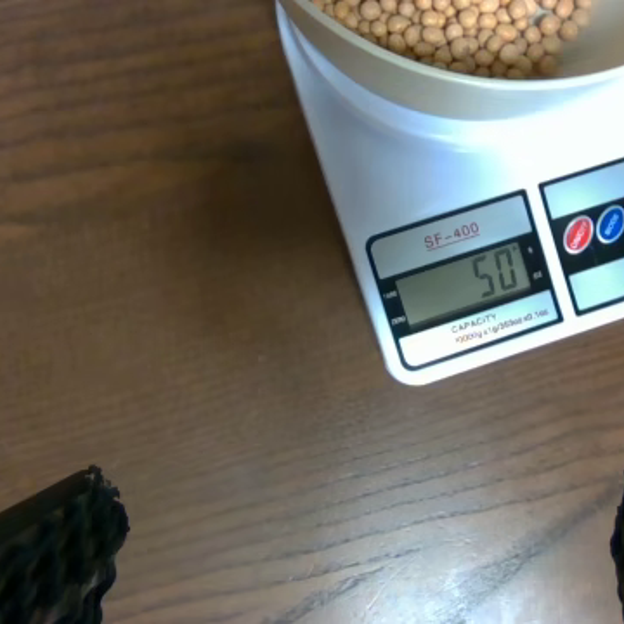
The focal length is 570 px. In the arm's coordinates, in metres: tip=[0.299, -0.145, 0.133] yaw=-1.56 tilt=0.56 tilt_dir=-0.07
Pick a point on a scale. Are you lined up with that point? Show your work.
Scale: at (543, 260)
Spot straight below the gripper: (353, 429)
Error right in the picture ≈ 0.075 m
Error up in the picture ≈ 0.068 m
Picture right, in the arm's axes = (cos(yaw), sin(yaw)) = (cos(-1.56), sin(-1.56)) = (0.011, -1.000)
Picture up, in the arm's axes = (-sin(yaw), cos(yaw)) = (1.000, 0.011)
Move = error right × picture right + error up × picture up = 0.075 × (0.011, -1.000) + 0.068 × (1.000, 0.011) = (0.069, -0.074) m
Target = tip + move = (0.299, -0.145) + (0.069, -0.074) = (0.368, -0.219) m
Length of the move = √(0.069² + (-0.074)²) = 0.101 m
Lined up (within 0.02 m)? 0.101 ≥ 0.02, so no
